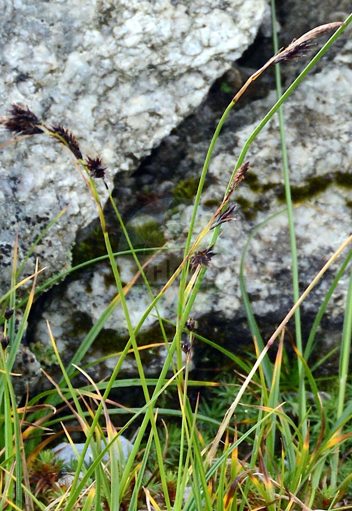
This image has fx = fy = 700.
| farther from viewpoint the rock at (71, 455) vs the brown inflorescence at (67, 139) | rock |
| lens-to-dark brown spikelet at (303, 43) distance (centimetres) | 20 |
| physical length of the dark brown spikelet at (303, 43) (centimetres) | 2 |
